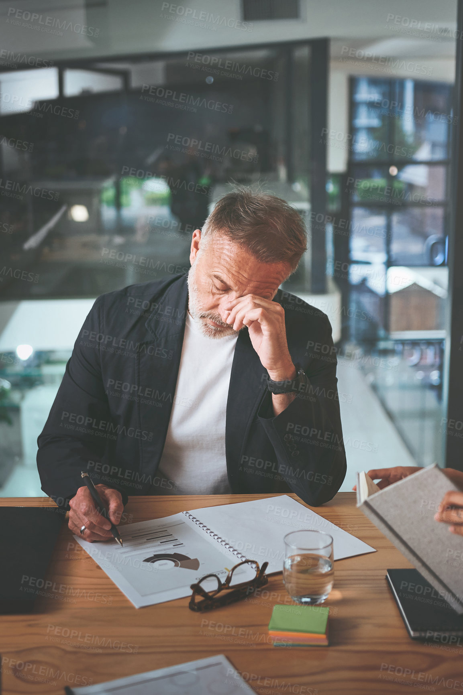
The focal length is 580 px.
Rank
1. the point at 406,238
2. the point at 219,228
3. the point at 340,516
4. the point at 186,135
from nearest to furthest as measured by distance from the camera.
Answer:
the point at 340,516 → the point at 219,228 → the point at 186,135 → the point at 406,238

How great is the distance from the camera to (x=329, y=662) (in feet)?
2.46

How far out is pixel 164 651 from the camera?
2.52 feet

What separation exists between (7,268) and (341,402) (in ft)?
6.99

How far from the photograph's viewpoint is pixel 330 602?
34.7 inches

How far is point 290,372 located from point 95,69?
96.8 inches

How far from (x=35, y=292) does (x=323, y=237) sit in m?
1.66

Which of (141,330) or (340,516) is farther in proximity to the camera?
(141,330)

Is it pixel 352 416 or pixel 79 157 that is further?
pixel 352 416

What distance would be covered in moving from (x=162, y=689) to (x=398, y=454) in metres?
3.11

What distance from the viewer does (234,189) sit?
1.56 meters

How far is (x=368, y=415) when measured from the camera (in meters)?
3.74

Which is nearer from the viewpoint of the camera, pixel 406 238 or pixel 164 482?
pixel 164 482

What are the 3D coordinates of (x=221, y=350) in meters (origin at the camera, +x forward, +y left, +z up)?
(1.53, 0.03, -0.01)

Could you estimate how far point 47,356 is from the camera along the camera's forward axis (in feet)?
10.4

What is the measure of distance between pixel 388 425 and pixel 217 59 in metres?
2.40

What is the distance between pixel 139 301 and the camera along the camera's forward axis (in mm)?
1566

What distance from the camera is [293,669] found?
2.42ft

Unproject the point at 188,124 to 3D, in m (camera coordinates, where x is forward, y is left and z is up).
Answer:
(3.11, 0.23, 1.20)

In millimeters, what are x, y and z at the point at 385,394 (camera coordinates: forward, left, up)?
(3732, -994, -304)

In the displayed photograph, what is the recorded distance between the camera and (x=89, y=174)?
10.3 feet

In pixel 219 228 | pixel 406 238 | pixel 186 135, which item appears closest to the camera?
pixel 219 228

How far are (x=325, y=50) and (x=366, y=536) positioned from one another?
2.91 metres
